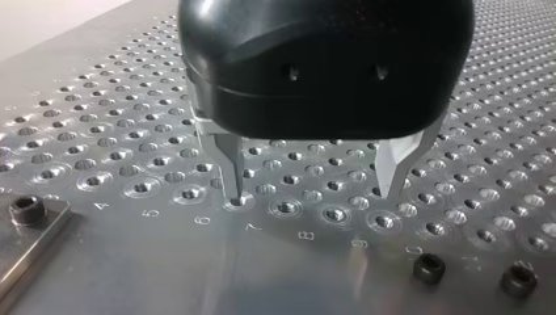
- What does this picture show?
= A black gripper with two pale fingers is positioned over a metal plate covered in rows of holes, with engraved numbers and a few black bolts near the front.
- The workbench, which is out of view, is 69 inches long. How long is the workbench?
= 69 inches
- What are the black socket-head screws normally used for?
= Fastening parts together
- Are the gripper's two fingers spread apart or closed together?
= Spread apart
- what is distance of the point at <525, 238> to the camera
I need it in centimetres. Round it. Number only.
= 16
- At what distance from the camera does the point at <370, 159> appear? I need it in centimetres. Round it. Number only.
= 20
